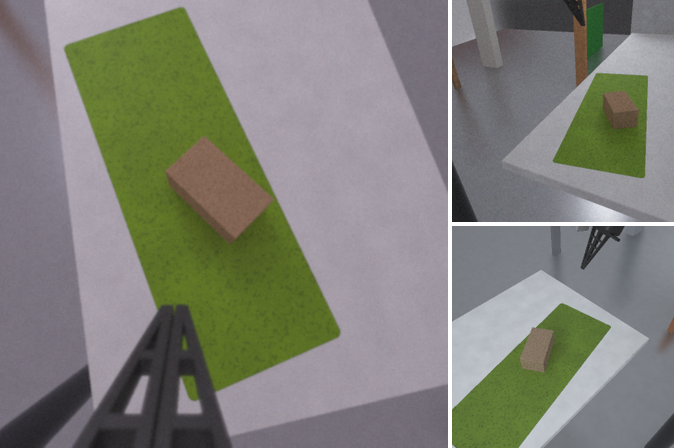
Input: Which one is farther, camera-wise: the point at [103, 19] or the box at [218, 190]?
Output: The point at [103, 19]
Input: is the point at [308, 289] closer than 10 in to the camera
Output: No
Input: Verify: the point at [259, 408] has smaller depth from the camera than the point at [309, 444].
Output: Yes
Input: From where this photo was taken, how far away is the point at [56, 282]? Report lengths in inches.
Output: ~46.6 in
